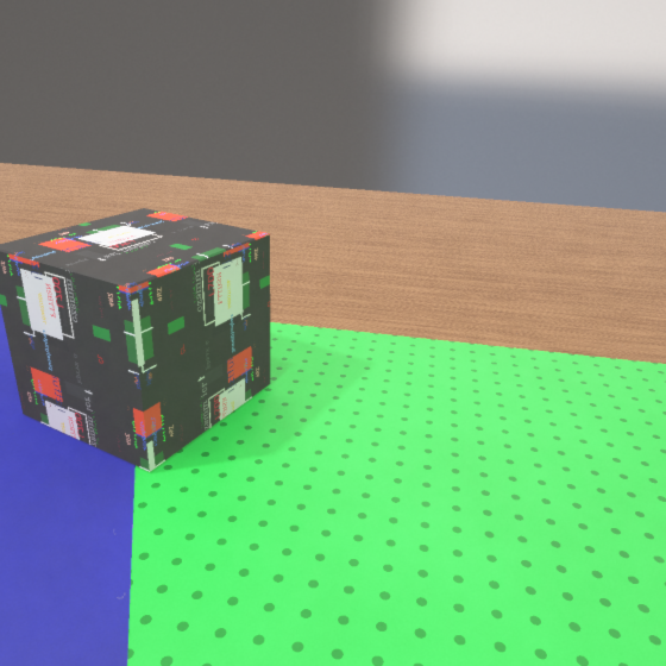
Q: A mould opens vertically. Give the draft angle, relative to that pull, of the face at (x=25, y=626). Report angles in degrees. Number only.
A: 90
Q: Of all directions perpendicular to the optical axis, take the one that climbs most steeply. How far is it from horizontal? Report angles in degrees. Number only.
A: 65
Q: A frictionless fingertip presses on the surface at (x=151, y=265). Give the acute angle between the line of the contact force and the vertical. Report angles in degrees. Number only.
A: 0
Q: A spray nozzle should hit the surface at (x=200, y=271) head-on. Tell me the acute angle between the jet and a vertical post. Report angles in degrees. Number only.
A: 90
